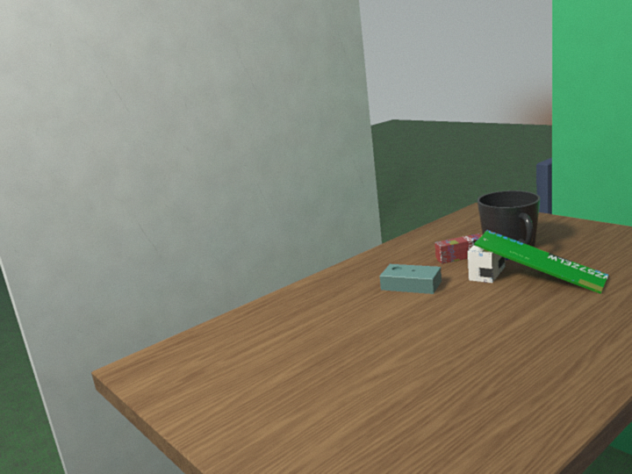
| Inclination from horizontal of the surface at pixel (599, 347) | 0° |
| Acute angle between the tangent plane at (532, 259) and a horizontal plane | 17° |
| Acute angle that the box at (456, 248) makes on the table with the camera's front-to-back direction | 79° |
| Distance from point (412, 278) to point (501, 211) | 20.1 cm |
